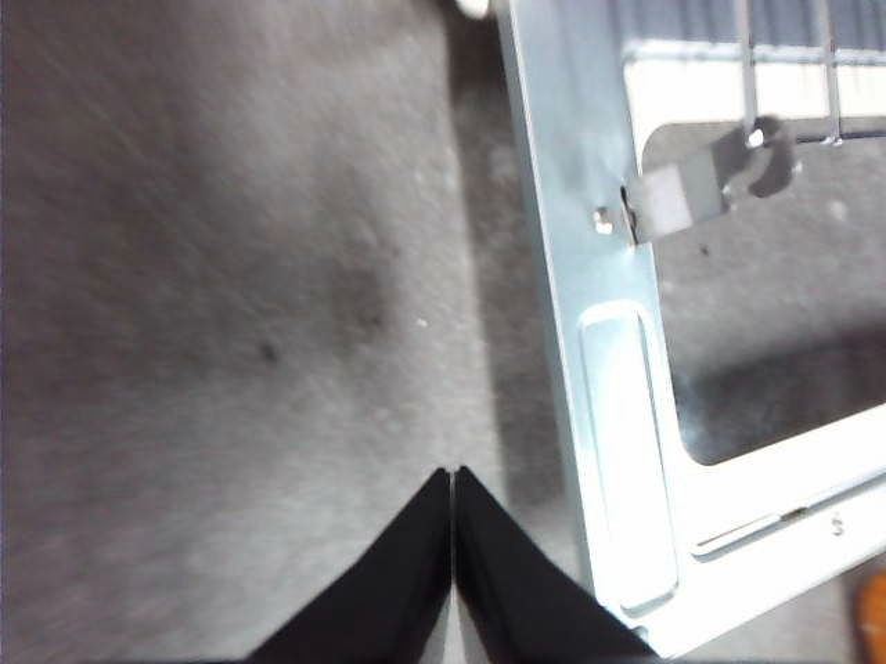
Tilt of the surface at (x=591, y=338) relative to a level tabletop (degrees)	1
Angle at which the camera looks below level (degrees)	66
